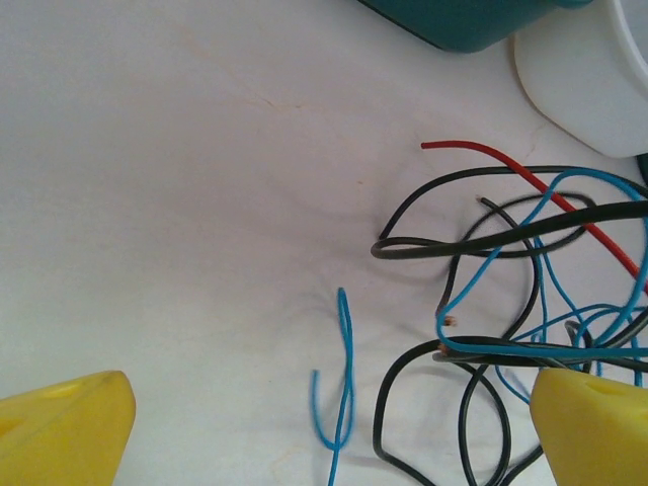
the spot at (489,173) camera depth - 219mm
measured depth of the spot at (539,89) - 245mm
the spot at (468,435) distance to camera - 187mm
the spot at (15,211) depth value - 115mm
the spot at (459,37) distance from lens - 204mm
the spot at (491,429) z-depth - 195mm
